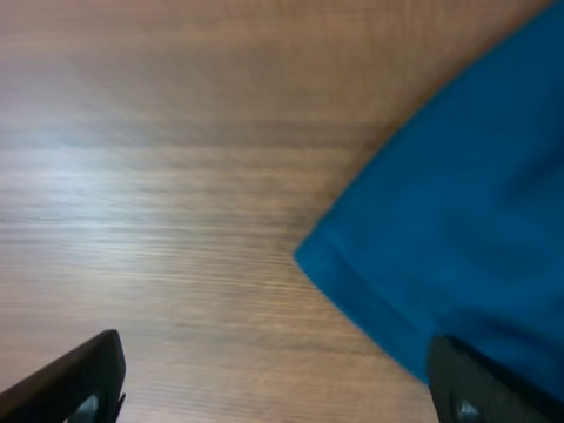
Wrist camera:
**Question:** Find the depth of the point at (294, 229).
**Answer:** About 18.7 cm.

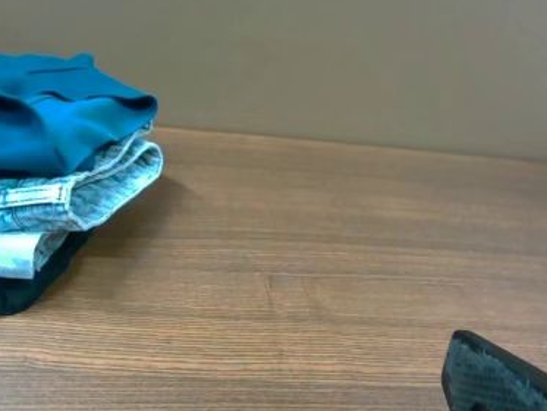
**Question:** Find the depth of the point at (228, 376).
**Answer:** About 30.3 cm.

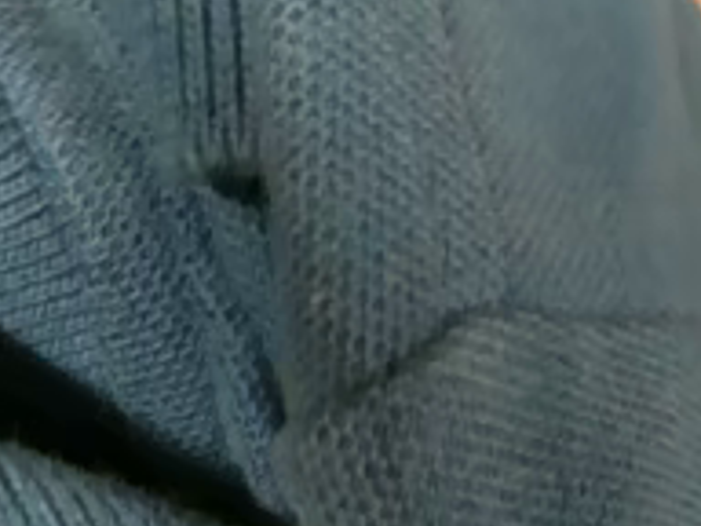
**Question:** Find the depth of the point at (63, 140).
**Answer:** About 10.6 cm.

